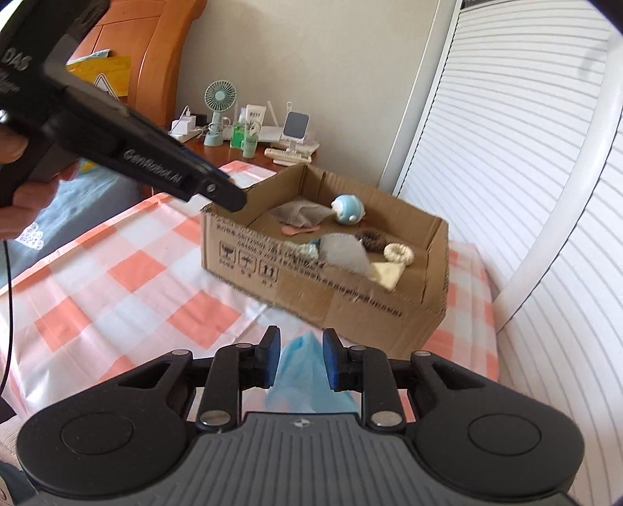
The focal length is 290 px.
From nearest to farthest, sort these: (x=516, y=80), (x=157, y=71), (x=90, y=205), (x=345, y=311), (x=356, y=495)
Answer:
(x=356, y=495) < (x=345, y=311) < (x=516, y=80) < (x=90, y=205) < (x=157, y=71)

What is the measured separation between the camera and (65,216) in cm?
46.9

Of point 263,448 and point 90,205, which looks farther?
point 90,205

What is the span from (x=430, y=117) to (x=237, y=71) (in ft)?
2.288

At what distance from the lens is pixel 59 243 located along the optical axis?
0.437 meters

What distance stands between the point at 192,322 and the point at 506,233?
1.749ft

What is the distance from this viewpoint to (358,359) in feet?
0.320

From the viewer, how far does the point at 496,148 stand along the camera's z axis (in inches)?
19.12

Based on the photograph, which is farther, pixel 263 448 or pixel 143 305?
pixel 143 305

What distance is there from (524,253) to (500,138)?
0.885ft

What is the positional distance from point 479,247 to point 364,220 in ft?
0.910

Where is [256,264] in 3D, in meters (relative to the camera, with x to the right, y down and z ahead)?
(-0.044, -0.003, 0.280)

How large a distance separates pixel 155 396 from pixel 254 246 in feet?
0.708

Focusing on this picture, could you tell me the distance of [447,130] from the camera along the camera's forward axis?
2.333 feet

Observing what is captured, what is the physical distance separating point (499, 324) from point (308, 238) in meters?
0.333

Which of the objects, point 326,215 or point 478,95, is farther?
point 478,95

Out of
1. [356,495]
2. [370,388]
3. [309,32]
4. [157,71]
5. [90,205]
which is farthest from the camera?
[309,32]

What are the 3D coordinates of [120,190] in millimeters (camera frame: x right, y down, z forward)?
(-469, -198, 625)

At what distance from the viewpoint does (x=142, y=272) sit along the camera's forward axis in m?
0.302

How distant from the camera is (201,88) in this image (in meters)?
0.882

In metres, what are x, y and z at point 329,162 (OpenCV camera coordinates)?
(0.104, -0.408, 1.068)

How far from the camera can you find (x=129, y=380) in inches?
2.66

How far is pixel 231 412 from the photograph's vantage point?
59mm
